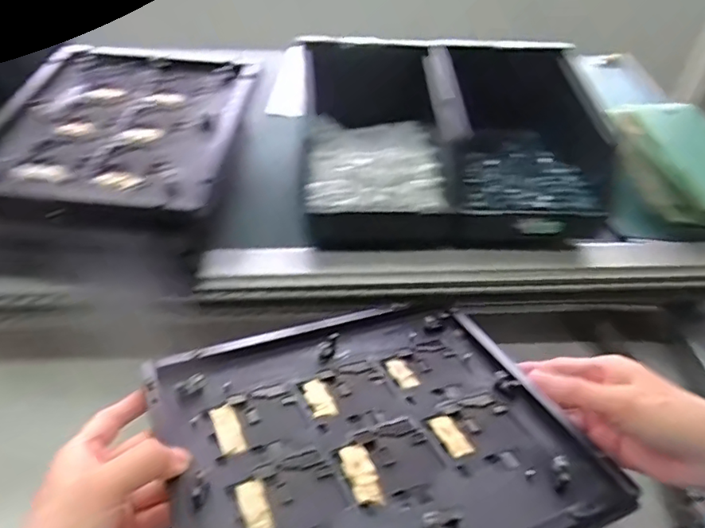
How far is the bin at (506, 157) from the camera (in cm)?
59.7
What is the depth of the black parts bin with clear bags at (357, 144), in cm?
58.7
